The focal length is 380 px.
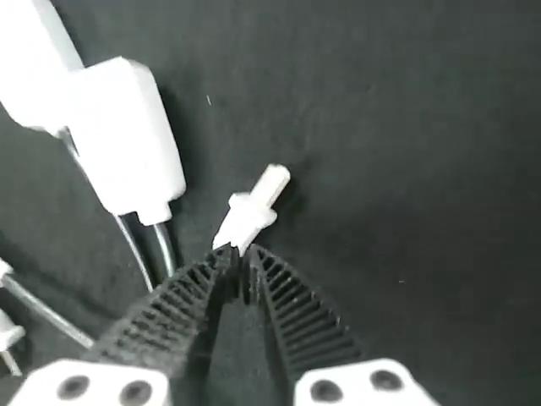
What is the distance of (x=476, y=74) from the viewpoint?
130 millimetres

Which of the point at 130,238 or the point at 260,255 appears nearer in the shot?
the point at 260,255

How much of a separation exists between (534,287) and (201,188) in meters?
0.124

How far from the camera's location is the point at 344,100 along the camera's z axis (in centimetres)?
13.9

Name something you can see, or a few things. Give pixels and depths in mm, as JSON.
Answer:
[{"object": "white outlet socket", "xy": [127, 139], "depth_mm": 136}, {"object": "small white plug", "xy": [252, 209], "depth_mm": 132}]

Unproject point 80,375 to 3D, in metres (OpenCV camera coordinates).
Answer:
(-0.036, 0.035, 0.076)

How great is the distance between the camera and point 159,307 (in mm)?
97

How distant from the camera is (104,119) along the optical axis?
13.5 centimetres

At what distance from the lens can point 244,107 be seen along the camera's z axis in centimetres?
14.6

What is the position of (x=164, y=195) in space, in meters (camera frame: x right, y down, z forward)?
(-0.037, 0.000, 0.142)

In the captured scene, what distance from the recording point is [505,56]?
0.419 feet

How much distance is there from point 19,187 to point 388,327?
0.164 m

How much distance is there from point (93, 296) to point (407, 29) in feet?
0.532

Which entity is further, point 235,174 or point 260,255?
point 235,174

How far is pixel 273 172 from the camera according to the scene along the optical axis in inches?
5.47

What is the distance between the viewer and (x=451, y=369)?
0.139 metres

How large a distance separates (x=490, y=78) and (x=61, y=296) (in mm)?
189
